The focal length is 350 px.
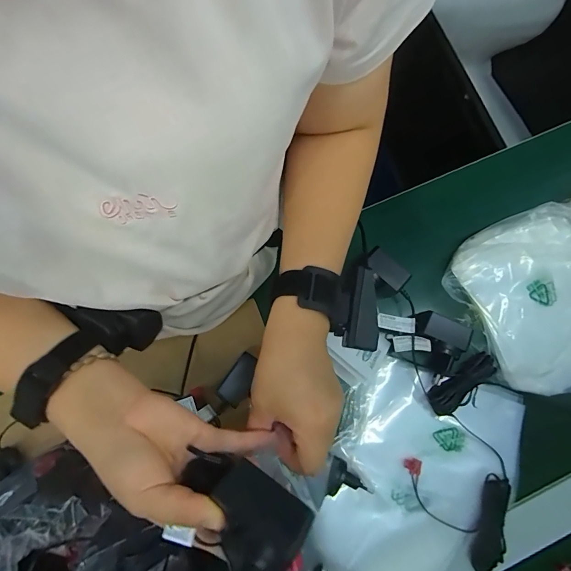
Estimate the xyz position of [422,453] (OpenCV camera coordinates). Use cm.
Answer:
(16.2, 19.8, 41.2)

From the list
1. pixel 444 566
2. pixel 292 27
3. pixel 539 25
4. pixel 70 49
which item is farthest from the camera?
pixel 539 25

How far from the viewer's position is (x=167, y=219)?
0.629 feet

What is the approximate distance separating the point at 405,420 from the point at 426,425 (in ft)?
0.087

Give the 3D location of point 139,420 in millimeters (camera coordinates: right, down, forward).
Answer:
(-98, 91, 236)

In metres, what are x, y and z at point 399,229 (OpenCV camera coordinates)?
(0.164, -0.081, 0.505)

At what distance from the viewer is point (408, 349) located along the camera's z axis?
0.425 m

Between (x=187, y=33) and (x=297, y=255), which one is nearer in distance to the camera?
(x=187, y=33)

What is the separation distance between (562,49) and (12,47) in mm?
1097

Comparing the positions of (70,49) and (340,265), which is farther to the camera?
(340,265)

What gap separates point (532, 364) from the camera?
0.408 m

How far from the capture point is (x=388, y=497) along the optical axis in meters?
0.402

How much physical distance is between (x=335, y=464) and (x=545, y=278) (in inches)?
13.51

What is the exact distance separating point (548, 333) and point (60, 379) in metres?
0.503

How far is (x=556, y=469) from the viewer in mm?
578

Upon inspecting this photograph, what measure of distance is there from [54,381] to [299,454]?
175 mm

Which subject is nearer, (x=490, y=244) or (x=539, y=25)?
(x=490, y=244)

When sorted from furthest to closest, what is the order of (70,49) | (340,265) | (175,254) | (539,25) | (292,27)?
1. (539,25)
2. (340,265)
3. (175,254)
4. (292,27)
5. (70,49)

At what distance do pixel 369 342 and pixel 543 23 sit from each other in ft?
3.302

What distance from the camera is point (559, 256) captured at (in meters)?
0.429

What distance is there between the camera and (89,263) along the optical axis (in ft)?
0.656

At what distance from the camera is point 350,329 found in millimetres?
291

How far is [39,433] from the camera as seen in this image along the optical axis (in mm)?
410
